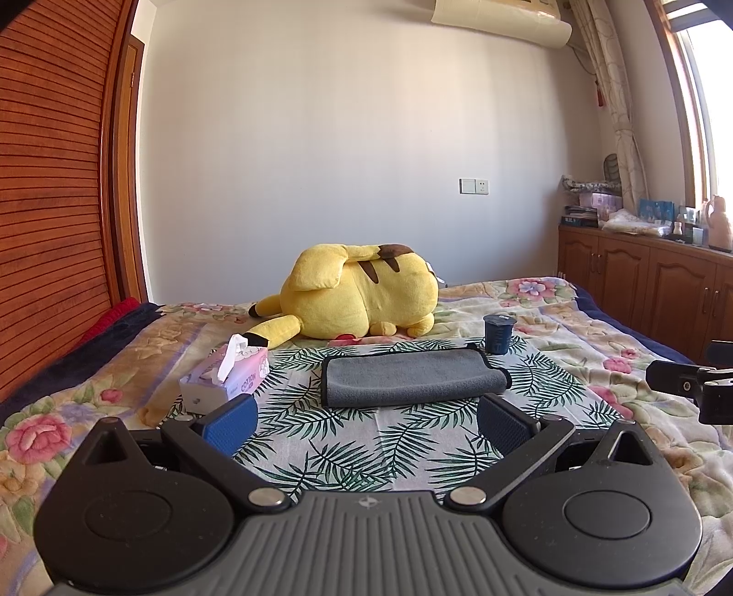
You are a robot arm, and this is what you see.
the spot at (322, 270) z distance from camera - 74.7 centimeters.
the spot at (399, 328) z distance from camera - 84.4 centimeters.
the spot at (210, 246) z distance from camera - 170.1 centimeters.
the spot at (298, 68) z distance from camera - 144.6 centimeters.
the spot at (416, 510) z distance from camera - 5.7 centimeters.
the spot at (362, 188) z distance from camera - 168.6 centimeters.
